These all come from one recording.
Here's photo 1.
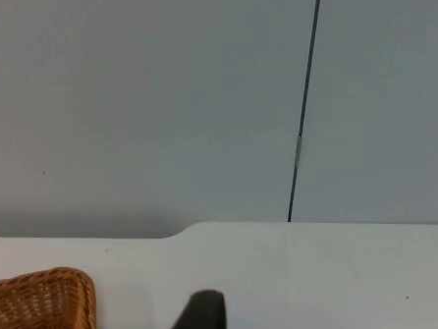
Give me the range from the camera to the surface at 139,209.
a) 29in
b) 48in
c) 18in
a) 29in

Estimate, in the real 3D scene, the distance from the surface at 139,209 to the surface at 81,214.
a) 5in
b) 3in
b) 3in

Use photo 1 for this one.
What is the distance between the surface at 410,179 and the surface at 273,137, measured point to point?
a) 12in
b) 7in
b) 7in

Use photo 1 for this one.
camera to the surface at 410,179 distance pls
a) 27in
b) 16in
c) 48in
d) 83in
a) 27in

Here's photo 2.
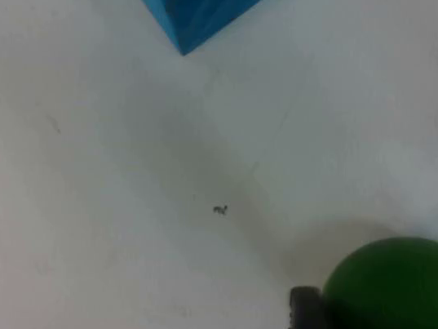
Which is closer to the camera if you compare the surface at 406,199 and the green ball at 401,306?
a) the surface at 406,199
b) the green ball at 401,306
b) the green ball at 401,306

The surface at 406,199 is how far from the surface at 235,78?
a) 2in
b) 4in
a) 2in

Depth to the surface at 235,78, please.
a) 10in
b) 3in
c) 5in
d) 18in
c) 5in

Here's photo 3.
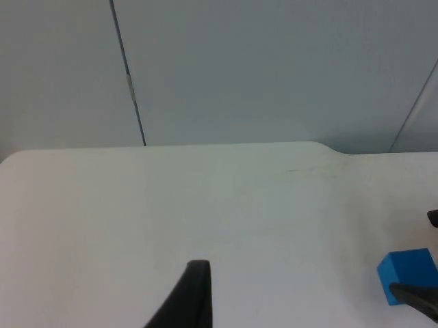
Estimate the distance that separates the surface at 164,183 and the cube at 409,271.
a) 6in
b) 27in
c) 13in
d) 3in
c) 13in

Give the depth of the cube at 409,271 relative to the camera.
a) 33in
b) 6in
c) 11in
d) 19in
d) 19in

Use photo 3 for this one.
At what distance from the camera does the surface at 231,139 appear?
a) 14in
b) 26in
b) 26in

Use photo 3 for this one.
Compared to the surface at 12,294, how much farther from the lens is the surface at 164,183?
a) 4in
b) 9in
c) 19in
a) 4in

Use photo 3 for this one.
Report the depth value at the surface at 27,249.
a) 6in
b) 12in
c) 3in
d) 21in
d) 21in

